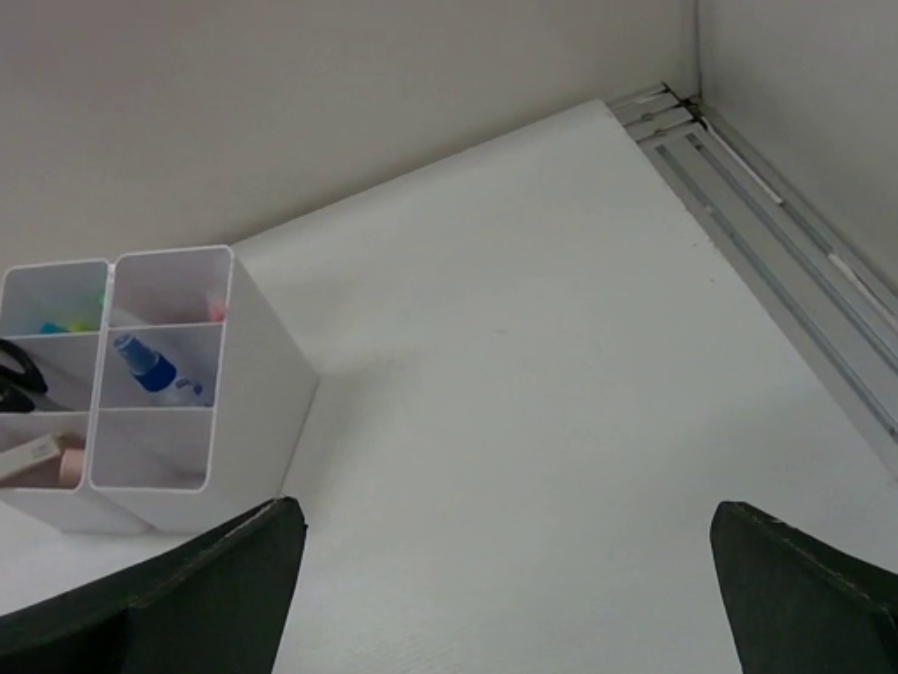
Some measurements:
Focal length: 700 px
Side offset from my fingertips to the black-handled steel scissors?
Left 325 millimeters
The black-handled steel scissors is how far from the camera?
458 millimeters
